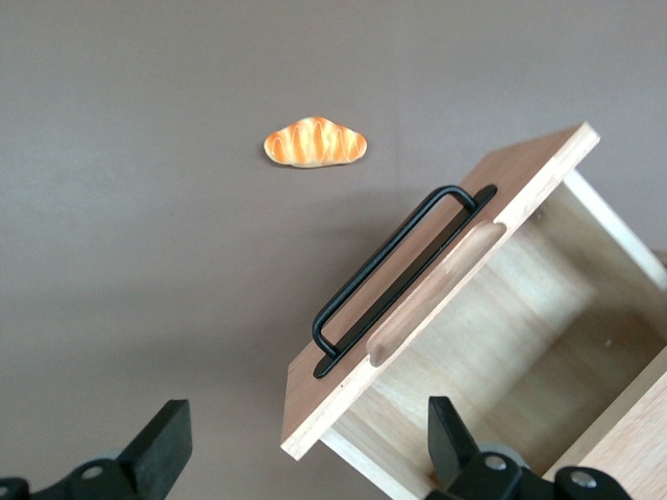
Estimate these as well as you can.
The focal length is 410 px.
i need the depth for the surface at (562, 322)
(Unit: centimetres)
40.5
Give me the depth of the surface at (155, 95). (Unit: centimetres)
52.6
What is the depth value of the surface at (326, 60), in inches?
21.2
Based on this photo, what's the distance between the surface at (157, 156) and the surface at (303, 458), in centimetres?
47.9
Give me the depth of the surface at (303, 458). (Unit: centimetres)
60.3
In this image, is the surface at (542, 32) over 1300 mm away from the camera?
nope
